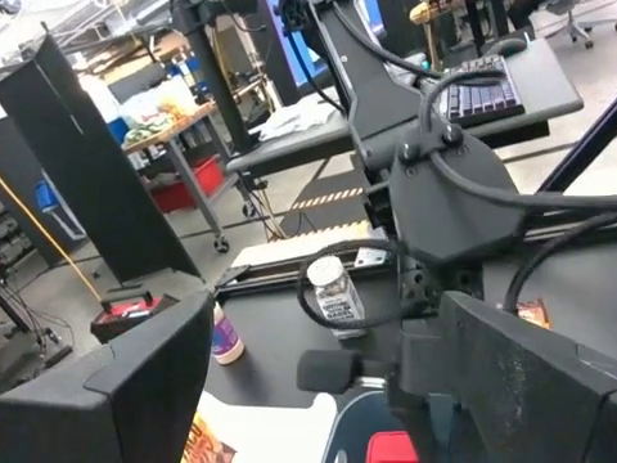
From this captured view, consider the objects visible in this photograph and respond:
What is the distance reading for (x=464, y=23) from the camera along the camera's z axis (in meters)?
3.95

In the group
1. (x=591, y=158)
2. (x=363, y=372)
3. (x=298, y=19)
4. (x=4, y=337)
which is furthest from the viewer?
(x=4, y=337)

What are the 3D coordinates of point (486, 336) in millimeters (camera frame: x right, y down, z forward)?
(36, 21, 86)

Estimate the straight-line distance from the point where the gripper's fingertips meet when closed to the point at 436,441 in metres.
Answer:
0.20

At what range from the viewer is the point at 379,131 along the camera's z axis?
1.049 ft

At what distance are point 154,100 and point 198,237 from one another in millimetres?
1220

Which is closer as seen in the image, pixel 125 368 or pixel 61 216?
pixel 125 368

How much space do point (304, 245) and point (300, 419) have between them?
1.485 ft

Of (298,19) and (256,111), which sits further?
(256,111)

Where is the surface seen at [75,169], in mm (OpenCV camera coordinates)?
(-1727, -462, 2992)

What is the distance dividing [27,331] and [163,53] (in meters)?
3.56

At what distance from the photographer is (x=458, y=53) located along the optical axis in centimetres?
380.6

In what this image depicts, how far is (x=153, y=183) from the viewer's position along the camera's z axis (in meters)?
3.29

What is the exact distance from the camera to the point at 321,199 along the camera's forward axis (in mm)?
3280

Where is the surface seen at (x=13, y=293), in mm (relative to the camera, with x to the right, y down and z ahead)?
(-2454, 518, 3320)

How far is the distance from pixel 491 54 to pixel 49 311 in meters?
4.04

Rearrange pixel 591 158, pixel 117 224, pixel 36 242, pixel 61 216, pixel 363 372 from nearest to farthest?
1. pixel 363 372
2. pixel 591 158
3. pixel 117 224
4. pixel 61 216
5. pixel 36 242

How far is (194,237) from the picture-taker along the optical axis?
12.193ft

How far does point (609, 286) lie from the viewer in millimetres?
466

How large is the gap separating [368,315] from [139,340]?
530 mm

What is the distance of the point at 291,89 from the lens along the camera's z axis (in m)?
0.97

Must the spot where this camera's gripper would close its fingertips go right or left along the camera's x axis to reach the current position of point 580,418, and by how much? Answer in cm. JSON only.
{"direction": "right", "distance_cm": 3.5}

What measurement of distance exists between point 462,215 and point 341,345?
37.8 centimetres

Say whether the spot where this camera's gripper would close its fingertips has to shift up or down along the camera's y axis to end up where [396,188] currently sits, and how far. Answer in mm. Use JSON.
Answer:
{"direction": "up", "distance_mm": 43}

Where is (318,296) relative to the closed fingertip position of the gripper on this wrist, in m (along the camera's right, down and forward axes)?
(0.006, 0.062, 0.421)

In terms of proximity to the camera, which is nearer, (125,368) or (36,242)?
(125,368)

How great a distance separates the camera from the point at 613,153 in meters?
2.15
